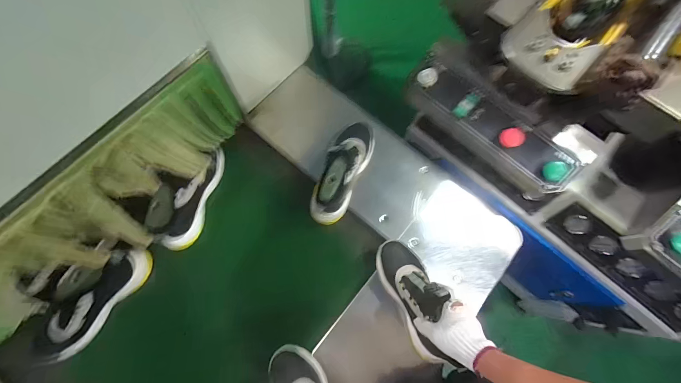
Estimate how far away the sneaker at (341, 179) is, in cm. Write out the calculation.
Opposite edges: (364, 122), (317, 223)
Physical size parallel to the image plane ≈ 25.9 cm
Apparent size = √((364 - 317)² + (223 - 122)²) = 111 px
Focal length ≈ 290 px
Distance from the camera = focal length · physical size / apparent size = 290 · 25.9 / 111 = 67.7 cm
